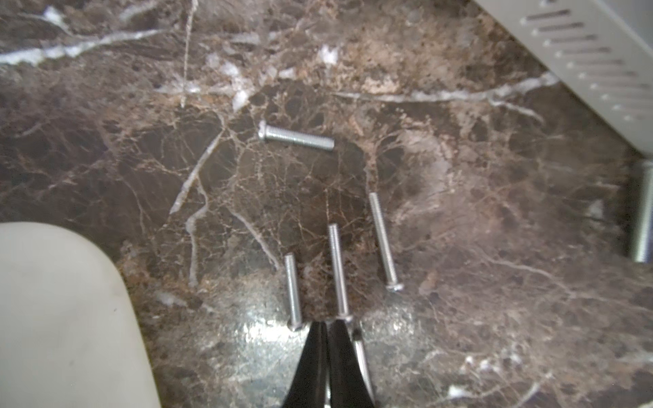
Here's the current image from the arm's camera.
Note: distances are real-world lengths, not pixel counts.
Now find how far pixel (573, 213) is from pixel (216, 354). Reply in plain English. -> Straight line: 185 mm.
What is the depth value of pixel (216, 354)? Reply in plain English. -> Estimated at 117 mm.
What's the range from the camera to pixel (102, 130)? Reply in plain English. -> Estimated at 107 mm.
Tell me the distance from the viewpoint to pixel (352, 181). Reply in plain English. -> I'd say 107 mm.
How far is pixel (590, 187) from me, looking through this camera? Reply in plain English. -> Pixel (590, 187) sits about 105 mm away.
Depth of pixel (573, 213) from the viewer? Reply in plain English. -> Looks like 107 mm.
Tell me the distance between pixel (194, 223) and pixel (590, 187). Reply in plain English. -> The distance is about 187 mm.
